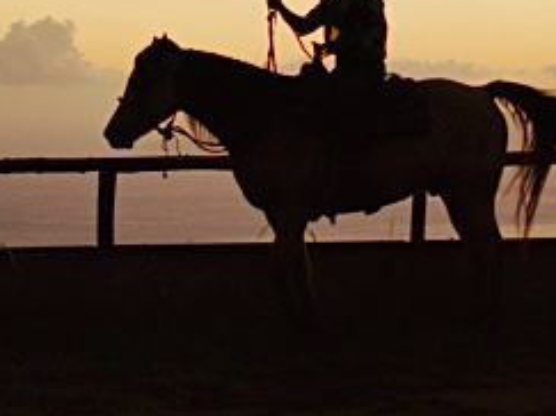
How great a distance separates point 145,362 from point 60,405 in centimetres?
156

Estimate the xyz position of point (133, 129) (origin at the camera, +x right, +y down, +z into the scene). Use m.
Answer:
(-0.87, -0.48, 10.14)

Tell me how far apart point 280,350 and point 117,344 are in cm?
111

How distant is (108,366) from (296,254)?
1344mm

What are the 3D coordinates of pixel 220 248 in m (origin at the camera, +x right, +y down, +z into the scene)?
(-0.39, 0.27, 11.36)

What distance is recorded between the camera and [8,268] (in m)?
11.1

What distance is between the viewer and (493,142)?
35.4 ft

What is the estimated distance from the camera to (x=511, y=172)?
11530 mm

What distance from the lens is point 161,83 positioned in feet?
33.6

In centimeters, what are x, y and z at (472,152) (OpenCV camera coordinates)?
(124, -36, 1070)

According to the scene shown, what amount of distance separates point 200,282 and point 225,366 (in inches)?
61.5

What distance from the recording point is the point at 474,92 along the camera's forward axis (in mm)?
10890

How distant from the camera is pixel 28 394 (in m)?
8.93

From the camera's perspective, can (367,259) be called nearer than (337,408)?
No

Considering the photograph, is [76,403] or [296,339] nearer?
[76,403]

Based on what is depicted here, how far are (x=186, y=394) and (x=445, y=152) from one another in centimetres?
270

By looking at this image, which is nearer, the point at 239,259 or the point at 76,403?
the point at 76,403

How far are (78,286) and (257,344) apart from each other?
1.31m

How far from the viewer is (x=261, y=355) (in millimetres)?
10296

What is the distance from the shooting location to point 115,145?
10181mm

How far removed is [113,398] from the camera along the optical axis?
874 centimetres
